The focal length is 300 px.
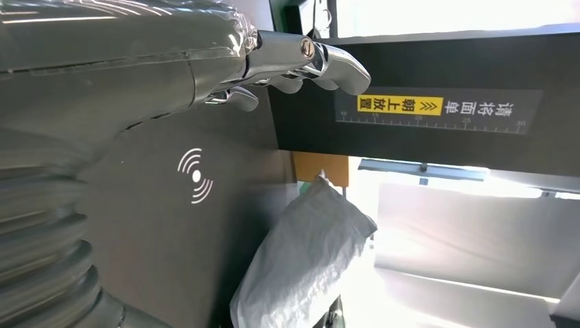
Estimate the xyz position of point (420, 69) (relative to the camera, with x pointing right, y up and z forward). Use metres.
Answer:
(0.133, 0.101, 0.304)

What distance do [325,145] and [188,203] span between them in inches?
8.04

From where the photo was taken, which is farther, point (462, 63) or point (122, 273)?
point (462, 63)

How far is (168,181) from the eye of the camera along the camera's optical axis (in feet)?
0.80

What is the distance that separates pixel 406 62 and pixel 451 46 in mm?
43

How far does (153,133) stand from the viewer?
0.23 meters

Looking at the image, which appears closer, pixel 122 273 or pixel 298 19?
pixel 122 273

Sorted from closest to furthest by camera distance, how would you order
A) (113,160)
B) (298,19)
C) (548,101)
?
(113,160) < (548,101) < (298,19)

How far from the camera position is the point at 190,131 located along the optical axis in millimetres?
265

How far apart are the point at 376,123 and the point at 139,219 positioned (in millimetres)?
271

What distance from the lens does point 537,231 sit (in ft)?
7.95

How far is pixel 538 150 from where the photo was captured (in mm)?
300

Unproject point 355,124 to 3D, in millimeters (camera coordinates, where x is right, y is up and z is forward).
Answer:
(78, 52, 369)

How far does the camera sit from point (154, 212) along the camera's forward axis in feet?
0.76

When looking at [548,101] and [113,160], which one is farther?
[548,101]

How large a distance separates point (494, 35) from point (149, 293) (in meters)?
0.37

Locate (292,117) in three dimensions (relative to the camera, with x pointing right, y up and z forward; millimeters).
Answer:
(0, 66, 401)

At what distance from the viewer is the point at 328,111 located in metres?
0.37

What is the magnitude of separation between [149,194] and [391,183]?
2769mm

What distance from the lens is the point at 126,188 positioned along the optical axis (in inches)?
8.16

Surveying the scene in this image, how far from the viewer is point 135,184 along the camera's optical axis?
0.21m

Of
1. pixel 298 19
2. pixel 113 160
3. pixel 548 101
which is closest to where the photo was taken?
pixel 113 160

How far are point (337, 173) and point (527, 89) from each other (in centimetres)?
29.6
